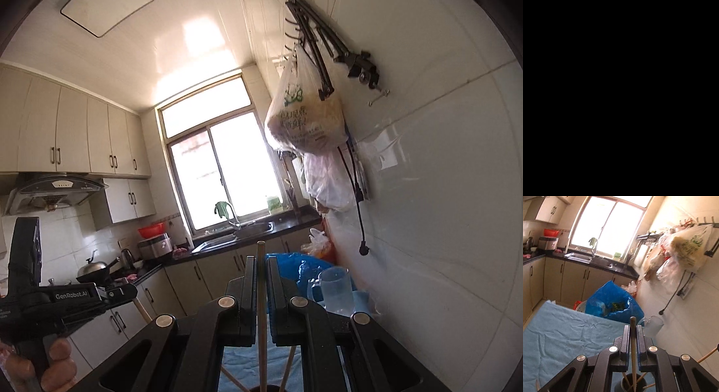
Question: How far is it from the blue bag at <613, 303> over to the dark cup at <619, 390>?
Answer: approx. 27.9 inches

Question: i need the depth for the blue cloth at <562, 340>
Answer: approx. 14.5 inches

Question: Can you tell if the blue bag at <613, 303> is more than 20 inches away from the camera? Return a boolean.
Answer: true

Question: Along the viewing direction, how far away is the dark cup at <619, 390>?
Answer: approx. 8.6 inches

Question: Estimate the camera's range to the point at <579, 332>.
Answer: approx. 17.6 inches

